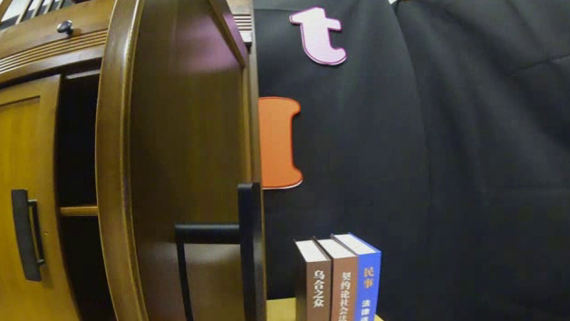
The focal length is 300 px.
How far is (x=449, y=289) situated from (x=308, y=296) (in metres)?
0.634

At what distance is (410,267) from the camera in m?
0.858

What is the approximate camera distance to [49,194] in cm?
29.8

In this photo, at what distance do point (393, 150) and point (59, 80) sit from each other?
0.904 metres

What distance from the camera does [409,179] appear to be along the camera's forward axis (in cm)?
89.6

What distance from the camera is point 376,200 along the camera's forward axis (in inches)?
34.81

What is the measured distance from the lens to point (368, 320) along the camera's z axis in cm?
40.3

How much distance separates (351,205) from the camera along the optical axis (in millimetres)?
877

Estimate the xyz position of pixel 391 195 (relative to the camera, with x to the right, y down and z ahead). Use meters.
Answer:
(0.344, 0.119, 0.888)

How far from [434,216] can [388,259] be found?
22.5 centimetres

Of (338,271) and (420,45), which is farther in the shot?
(420,45)

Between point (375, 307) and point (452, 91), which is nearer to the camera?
point (375, 307)

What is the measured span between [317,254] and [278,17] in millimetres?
887

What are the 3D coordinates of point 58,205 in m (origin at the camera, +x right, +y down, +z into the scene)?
(-0.312, 0.062, 0.308)

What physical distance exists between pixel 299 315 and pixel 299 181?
0.453m

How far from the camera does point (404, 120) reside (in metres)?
0.922

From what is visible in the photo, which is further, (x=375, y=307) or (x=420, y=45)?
(x=420, y=45)

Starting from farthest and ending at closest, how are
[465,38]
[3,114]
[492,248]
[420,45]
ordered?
[420,45] > [465,38] > [492,248] > [3,114]

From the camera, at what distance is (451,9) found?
30.35 inches

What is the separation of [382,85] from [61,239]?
0.998 m

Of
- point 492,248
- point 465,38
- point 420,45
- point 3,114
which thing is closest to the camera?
point 3,114

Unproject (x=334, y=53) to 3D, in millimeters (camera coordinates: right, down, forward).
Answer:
(178, -414, 928)

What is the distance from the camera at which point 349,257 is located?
400mm
